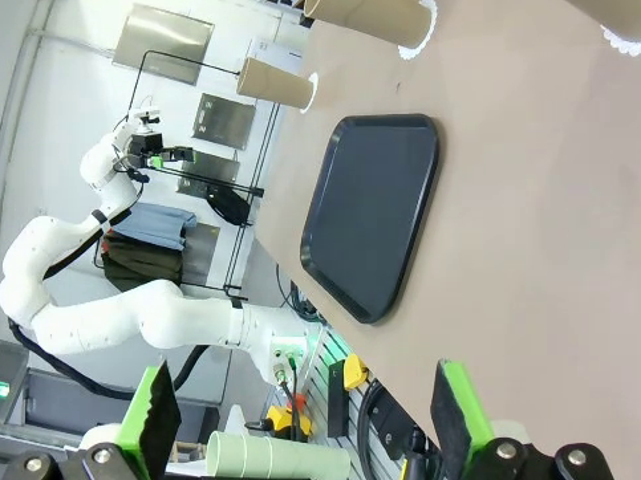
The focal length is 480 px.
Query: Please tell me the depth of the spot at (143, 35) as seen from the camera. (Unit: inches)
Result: 154.2 in.
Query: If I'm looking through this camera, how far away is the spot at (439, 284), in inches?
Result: 18.9 in.
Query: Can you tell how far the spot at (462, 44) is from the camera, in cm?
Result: 52.3 cm.
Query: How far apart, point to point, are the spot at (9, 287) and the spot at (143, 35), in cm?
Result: 374.1 cm.
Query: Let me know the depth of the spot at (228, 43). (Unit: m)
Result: 4.154 m.
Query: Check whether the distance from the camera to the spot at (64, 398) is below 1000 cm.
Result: Yes.
